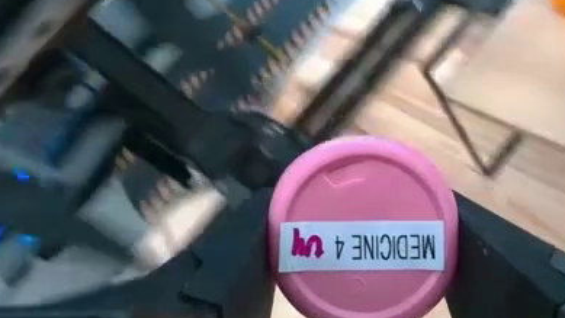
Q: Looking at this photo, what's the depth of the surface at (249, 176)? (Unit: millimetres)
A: Looks like 649 mm.
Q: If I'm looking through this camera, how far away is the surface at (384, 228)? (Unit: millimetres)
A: That's 88 mm.
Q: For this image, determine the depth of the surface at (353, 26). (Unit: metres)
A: It's roughly 0.764 m from the lens.
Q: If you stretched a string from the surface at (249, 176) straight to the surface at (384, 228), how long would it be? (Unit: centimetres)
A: approx 56.4 cm
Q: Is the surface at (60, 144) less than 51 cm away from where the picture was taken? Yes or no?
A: no
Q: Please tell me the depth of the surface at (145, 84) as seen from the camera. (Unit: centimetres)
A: 51.2 cm, roughly.
